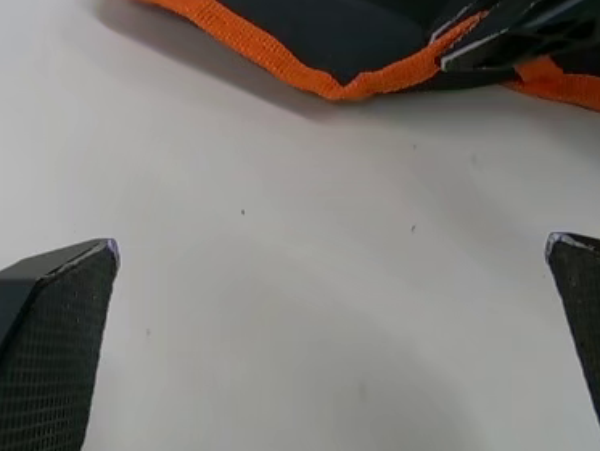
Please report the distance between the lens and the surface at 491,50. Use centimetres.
It's about 17 centimetres away.
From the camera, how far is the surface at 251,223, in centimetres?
Estimated at 16 centimetres.
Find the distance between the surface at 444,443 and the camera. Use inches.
5 inches from the camera.
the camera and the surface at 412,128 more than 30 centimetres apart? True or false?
False.
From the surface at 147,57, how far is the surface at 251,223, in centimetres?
Around 7 centimetres, point to point.
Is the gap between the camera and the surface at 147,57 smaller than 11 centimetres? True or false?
False.
